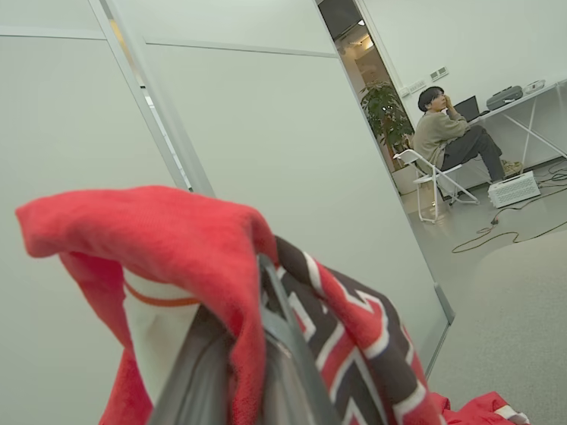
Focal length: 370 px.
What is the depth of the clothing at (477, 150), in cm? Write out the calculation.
Actual span: about 41.1 cm
Edge pixels: (448, 144), (499, 156)
Span in the image = sqrt((499 - 448)^2 + (156 - 144)^2) = 52 px
Depth = focal length * actual span / span in the image = 370 * 41.1 / 52 = 292.4 cm
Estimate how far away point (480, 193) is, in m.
3.317
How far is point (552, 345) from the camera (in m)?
0.618
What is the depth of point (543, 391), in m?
0.538
